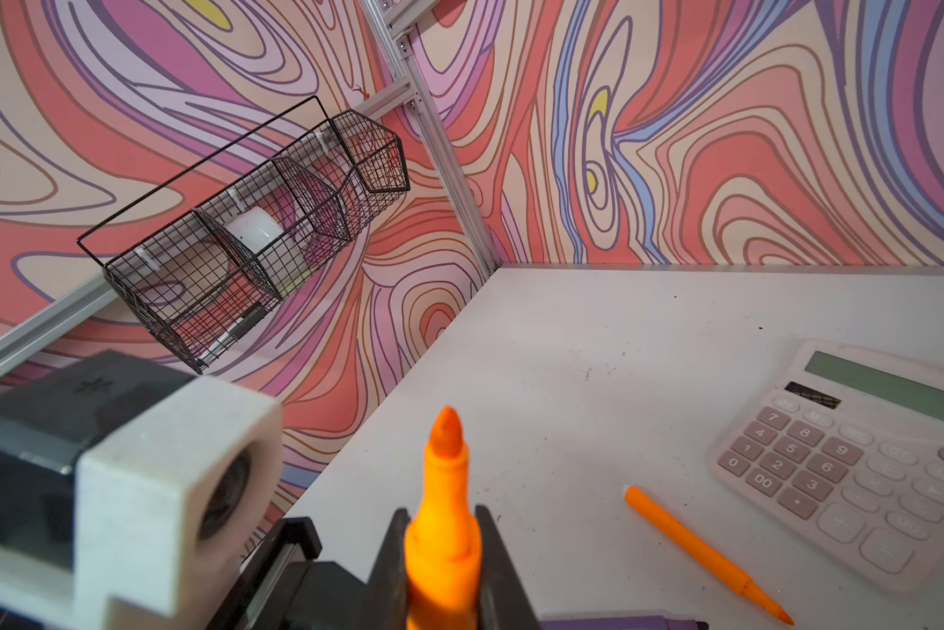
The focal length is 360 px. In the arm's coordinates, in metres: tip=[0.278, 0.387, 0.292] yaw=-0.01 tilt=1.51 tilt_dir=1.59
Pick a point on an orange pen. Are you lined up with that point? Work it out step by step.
Orange pen: pixel (705, 552)
Spot straight below the gripper: (432, 527)
Error right in the image ≈ 0.097 m
Error up in the image ≈ 0.094 m (measured in the arm's xy plane; from this camera angle, the point appears below the landing spot)
Image right, in the arm's axes = (cos(yaw), sin(yaw)) = (cos(-0.01), sin(-0.01)) = (1.000, -0.010)
Image up, in the arm's axes = (-sin(yaw), cos(yaw)) = (0.010, 1.000)
Move = error right × image right + error up × image up = 0.097 × (1.000, -0.010) + 0.094 × (0.010, 1.000) = (0.098, 0.093) m
New position = tip + move = (0.278, 0.387) + (0.098, 0.093) = (0.376, 0.480) m
Distance to move = √(0.098² + 0.093²) = 0.135 m
Lined up (within 0.02 m)? 0.135 ≥ 0.02, so no
